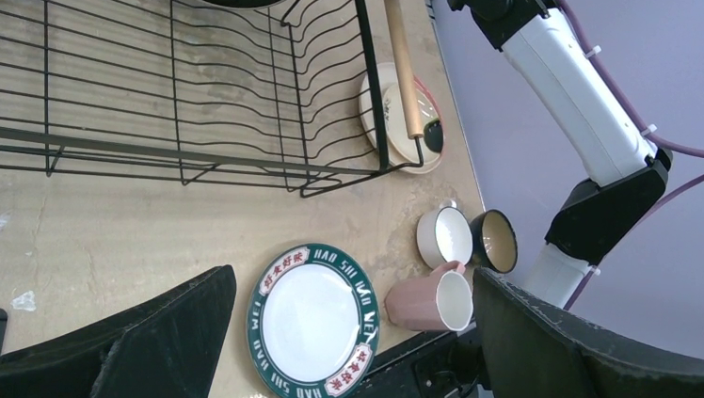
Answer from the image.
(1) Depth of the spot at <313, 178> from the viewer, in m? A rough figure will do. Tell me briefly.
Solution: It's about 0.58 m away.
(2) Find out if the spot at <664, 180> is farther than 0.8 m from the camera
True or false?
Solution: False
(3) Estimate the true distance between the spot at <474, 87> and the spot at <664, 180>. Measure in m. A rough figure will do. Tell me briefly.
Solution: Looks like 0.62 m.
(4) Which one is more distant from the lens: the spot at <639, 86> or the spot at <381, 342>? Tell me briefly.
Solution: The spot at <639, 86> is further.
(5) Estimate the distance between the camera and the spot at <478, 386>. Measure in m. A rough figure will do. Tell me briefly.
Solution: It's roughly 0.70 m from the lens.
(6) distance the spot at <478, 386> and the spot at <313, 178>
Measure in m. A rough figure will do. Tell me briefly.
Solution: About 0.47 m, straight-line.
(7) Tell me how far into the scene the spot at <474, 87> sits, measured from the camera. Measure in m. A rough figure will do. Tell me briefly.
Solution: About 0.93 m from the camera.
